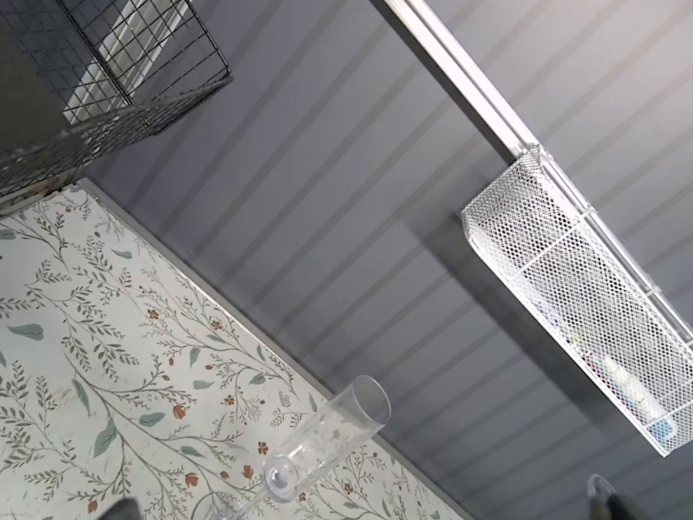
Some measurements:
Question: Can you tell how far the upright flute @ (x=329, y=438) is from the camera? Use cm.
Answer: 40.9

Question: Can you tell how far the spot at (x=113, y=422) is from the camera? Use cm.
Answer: 50.1

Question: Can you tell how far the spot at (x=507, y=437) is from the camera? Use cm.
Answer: 78.3

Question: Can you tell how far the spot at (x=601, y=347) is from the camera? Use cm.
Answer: 53.6

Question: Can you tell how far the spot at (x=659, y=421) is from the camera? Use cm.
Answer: 59.0

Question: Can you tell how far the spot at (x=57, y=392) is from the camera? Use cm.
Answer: 48.2

